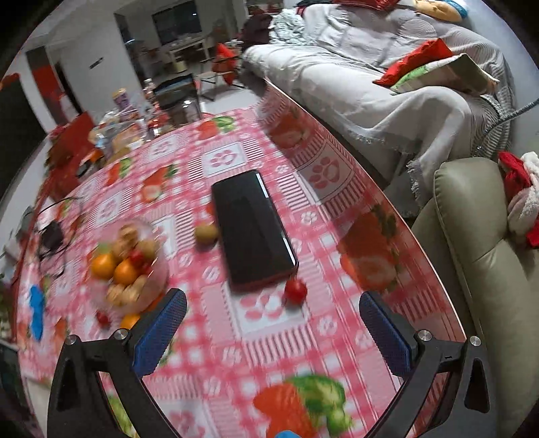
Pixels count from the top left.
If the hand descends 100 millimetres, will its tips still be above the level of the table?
no
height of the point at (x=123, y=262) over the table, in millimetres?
Its height is 35 millimetres.
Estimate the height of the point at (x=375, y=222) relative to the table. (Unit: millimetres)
It's 27 millimetres up.
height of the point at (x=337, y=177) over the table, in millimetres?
It's 22 millimetres up.
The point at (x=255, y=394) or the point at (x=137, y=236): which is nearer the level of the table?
It's the point at (x=255, y=394).
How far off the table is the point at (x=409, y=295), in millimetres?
It's 21 millimetres up.
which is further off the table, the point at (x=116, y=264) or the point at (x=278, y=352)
It's the point at (x=116, y=264).
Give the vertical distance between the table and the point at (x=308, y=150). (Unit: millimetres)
Its height is 15 millimetres.
